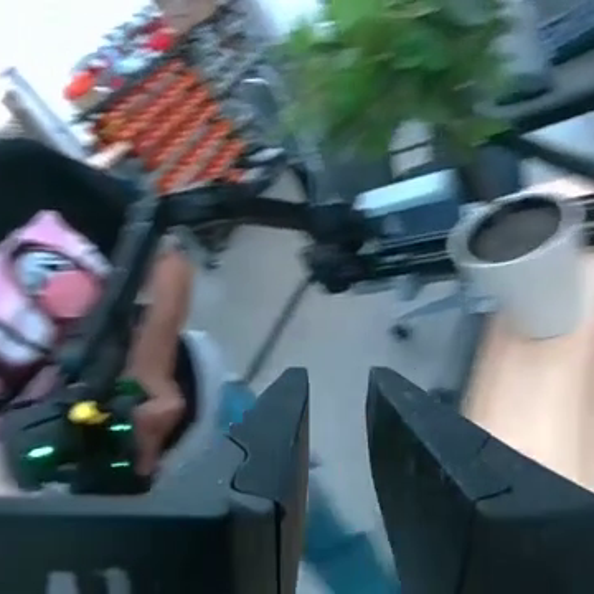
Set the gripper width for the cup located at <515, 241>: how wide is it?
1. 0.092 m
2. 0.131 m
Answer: 2.
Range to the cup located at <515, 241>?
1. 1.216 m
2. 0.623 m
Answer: 2.
